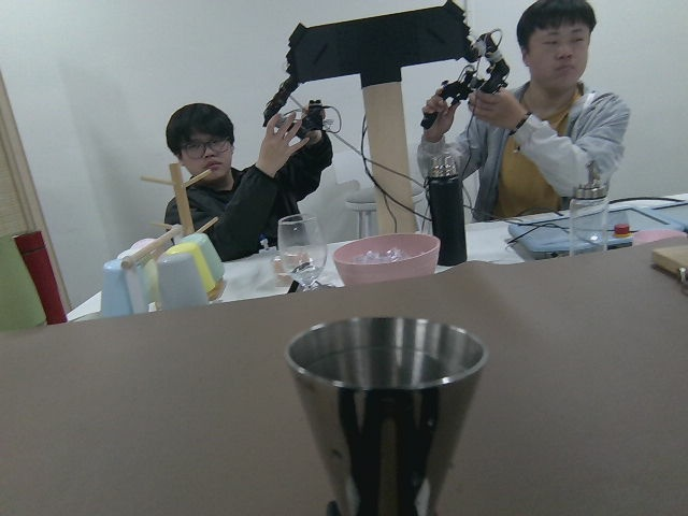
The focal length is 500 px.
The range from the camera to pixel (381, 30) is 46 inches.
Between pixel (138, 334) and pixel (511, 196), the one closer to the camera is pixel (138, 334).
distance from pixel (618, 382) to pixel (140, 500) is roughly 15 inches
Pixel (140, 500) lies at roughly 14 inches from the camera.
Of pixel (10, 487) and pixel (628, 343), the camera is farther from pixel (628, 343).
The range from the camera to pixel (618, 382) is 16 inches.
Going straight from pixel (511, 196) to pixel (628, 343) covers 49 inches.
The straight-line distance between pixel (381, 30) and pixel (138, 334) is 35 inches.
